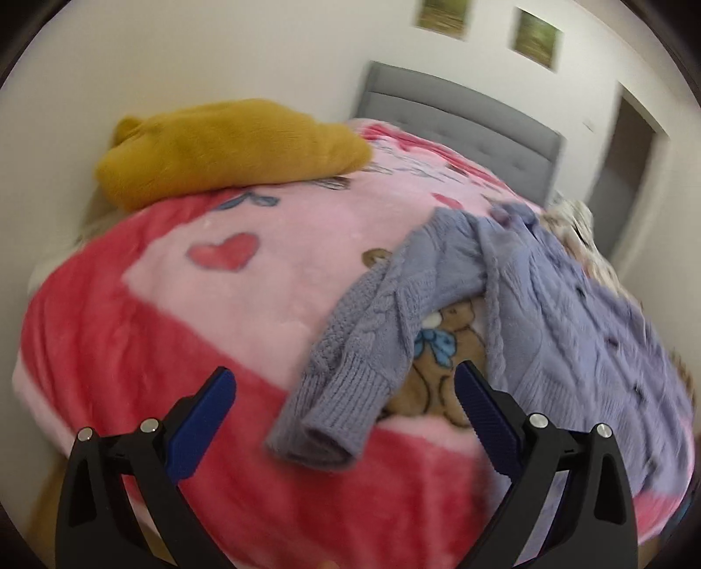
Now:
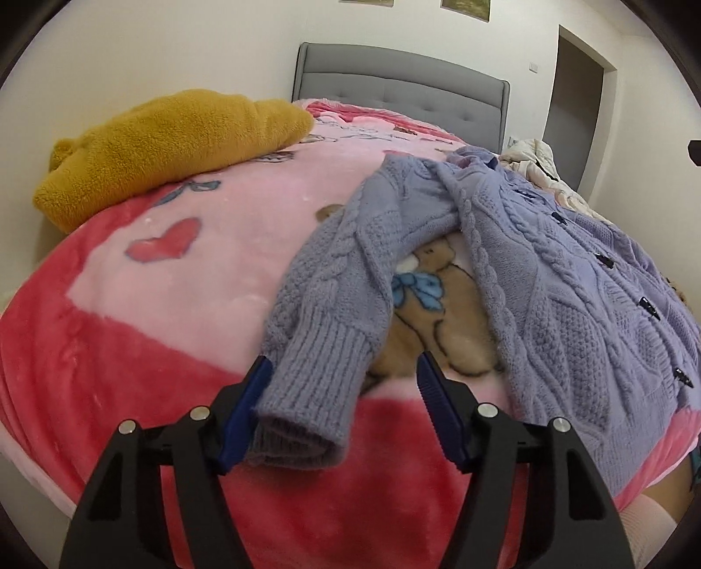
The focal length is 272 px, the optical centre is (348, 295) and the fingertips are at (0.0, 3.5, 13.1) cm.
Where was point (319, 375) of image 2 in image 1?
[352, 407]
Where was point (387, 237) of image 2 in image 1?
[420, 301]
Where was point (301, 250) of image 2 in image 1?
[348, 294]
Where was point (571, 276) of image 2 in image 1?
[571, 355]
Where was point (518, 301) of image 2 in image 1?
[514, 373]
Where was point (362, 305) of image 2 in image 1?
[389, 356]
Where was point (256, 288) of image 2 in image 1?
[303, 316]
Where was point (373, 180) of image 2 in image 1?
[419, 236]
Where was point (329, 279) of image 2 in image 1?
[369, 331]
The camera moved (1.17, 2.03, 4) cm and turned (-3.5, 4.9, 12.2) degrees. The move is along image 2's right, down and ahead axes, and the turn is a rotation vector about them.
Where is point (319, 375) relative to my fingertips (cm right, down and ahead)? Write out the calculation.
In image 1: (352, 407)
Lens distortion: too large to triangulate
Depth ≈ 10.2 cm
Right of the camera = (x - centre x) · depth / focal length = (319 - 348) · 10.2 / 272 = -1.1 cm
Down from the camera = (y - centre y) · depth / focal length = (375 - 295) · 10.2 / 272 = 3.0 cm
From the fingertips = (right, down, depth) - fingertips = (-1.1, 3.0, 10.2) - (0.0, 3.5, 13.1) = (-1.1, -0.5, -2.9) cm
Between the fingers? maybe
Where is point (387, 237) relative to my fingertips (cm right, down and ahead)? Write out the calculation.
In image 1: (420, 301)
Lens distortion: small
With the camera's turn undone = (420, 301) rotated by (3.5, -4.9, -12.2) degrees = (394, 272)
Shift in y = 272 - 237 = 35 px
Pixels from centre = 272 - 295 = -23 px
Depth = (focal length · move down - pixels from centre · move ahead) / shift = (272 · 2.03 - (-23) · 4) / 35 = (552.16 - (-92)) / 35 = 644.16 / 35 = 18.4 cm
Right of the camera ≈ 2.7 cm
Down from the camera ≈ -4.1 cm
From the fingertips = (right, down, depth) - fingertips = (2.7, -4.1, 18.4) - (0.0, 3.5, 13.1) = (2.7, -7.6, 5.3) cm
Between the fingers? no
